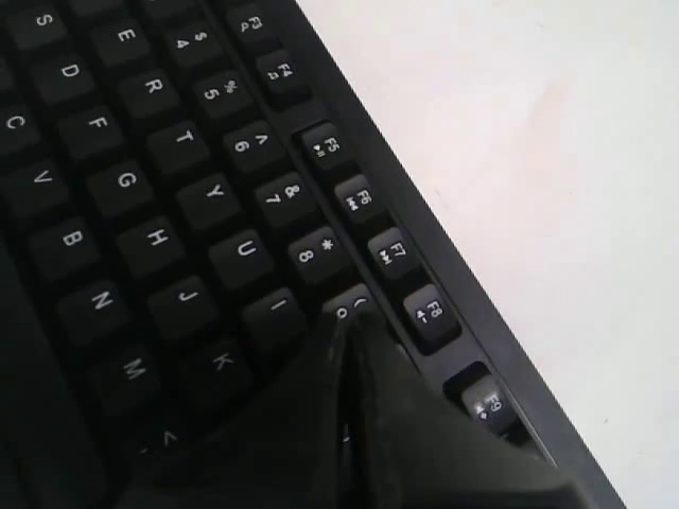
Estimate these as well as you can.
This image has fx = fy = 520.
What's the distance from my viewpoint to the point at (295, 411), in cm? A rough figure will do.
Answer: 7
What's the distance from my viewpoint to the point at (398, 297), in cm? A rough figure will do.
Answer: 15
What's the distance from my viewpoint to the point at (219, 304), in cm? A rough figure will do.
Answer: 14
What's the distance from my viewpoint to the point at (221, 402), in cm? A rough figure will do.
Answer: 13
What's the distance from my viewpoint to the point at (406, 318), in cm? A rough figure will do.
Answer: 14
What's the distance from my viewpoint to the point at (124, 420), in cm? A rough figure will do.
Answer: 13
